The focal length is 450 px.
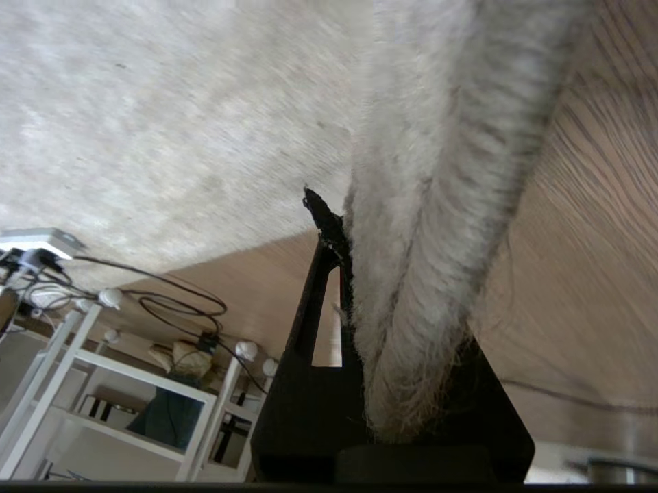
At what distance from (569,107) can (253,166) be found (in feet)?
0.93

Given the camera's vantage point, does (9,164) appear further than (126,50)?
Yes

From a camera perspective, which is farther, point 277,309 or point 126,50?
point 277,309

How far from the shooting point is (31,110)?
0.48 meters

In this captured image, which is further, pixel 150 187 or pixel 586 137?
pixel 150 187

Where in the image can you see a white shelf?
(139, 372)

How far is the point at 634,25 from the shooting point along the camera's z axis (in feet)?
0.81

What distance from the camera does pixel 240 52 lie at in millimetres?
328

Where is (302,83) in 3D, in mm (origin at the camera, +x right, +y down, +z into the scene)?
(-19, -121, 338)

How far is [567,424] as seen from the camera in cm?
103.3

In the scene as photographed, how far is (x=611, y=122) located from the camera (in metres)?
0.30

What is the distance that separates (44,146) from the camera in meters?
0.55

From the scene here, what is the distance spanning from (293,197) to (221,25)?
0.679 feet

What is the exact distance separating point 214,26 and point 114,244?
1.947ft

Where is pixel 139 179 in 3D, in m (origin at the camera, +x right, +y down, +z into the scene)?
(-0.232, -0.082, 0.552)

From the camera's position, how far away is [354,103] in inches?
13.37

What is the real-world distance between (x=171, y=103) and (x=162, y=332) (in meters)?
1.21

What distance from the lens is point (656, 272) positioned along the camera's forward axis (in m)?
0.44
